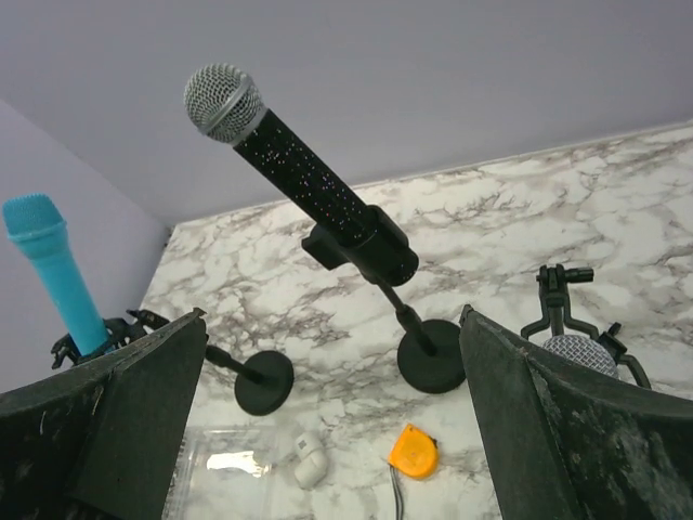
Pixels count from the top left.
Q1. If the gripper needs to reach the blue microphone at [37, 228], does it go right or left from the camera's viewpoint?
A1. Left

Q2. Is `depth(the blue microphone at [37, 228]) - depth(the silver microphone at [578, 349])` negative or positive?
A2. Positive

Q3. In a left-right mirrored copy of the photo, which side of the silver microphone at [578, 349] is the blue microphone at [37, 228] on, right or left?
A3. Right

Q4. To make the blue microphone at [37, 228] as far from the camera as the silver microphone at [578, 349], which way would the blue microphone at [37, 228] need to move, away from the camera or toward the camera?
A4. Toward the camera

